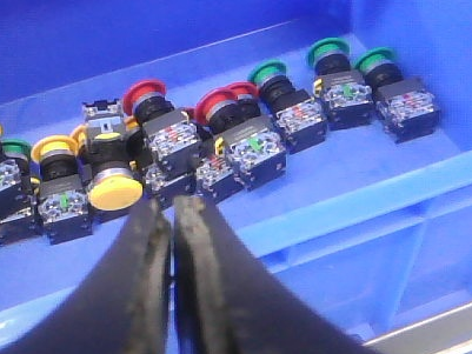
depth of the yellow button at pixel column 117, row 191 (centimeters)	40.2
width of the yellow button at pixel column 117, row 191 (centimeters)	3.7
